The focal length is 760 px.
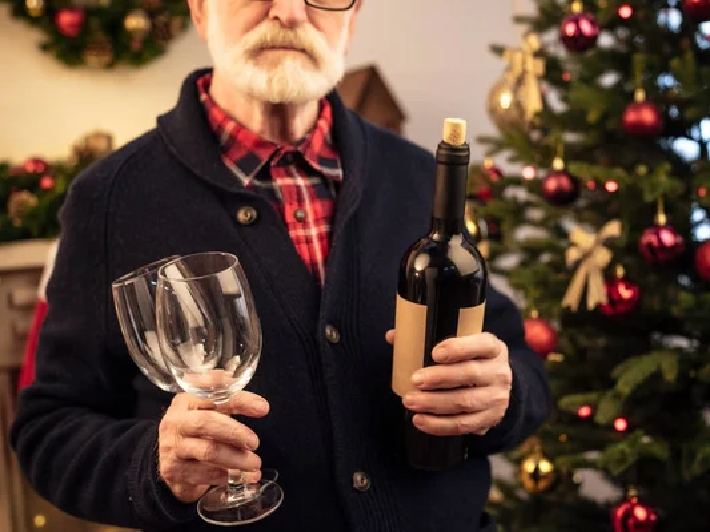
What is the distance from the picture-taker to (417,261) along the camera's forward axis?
0.80 metres

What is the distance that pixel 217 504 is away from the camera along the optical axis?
2.63ft

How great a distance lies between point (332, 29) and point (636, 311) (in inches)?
35.2

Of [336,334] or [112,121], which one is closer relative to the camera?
[336,334]

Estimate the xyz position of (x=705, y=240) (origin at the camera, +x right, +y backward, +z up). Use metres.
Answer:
(0.66, -1.43, 0.05)

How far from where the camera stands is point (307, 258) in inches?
39.3

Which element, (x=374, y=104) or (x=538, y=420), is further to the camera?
(x=374, y=104)

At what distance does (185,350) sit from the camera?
2.35 ft

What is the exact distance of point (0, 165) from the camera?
182cm

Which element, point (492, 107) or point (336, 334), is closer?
point (336, 334)

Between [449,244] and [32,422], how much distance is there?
0.59 metres

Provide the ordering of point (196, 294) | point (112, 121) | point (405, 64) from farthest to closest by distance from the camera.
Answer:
point (405, 64), point (112, 121), point (196, 294)

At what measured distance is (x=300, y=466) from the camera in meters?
0.93

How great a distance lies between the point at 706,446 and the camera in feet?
4.53

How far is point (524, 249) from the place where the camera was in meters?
1.69

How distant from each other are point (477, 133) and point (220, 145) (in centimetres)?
175

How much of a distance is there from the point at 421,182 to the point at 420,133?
1456 mm

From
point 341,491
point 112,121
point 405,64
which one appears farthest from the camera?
point 405,64

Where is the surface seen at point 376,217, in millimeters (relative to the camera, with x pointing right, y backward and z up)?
(29, -1052, 67)

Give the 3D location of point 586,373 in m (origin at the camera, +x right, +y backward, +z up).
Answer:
(0.49, -1.62, -0.23)

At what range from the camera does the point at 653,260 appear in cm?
139

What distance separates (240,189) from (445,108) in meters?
1.74

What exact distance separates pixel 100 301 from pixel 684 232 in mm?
1096
